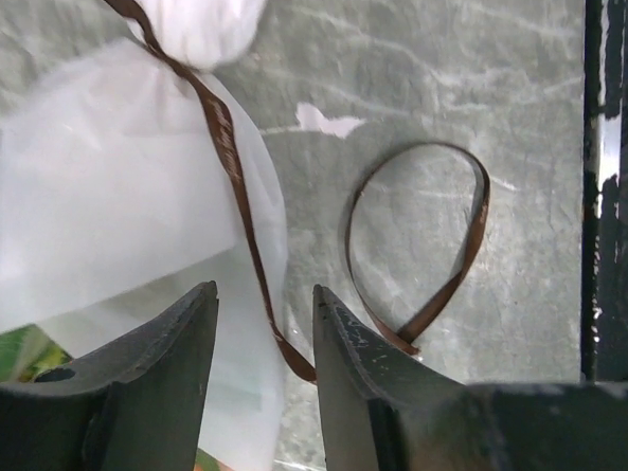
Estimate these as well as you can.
Q: Point (270, 31) vs point (153, 149), which is nearer the lens?
A: point (153, 149) B: point (270, 31)
A: A
Q: What depth does the camera see point (462, 29) at?
A: 0.217 metres B: 0.141 metres
A: A
Q: How far back from the lens is point (34, 253)?
A: 1.062 metres B: 0.290 metres C: 0.152 metres D: 0.555 metres
A: C
Q: quick q: point (384, 316) farther from cam than point (282, 237)?
A: Yes B: No
A: A
Q: depth from camera for point (540, 339)
A: 0.242 metres B: 0.125 metres
A: A
Q: What's the distance between point (462, 29) and point (384, 316)?
A: 0.144 metres B: 0.068 metres
A: A
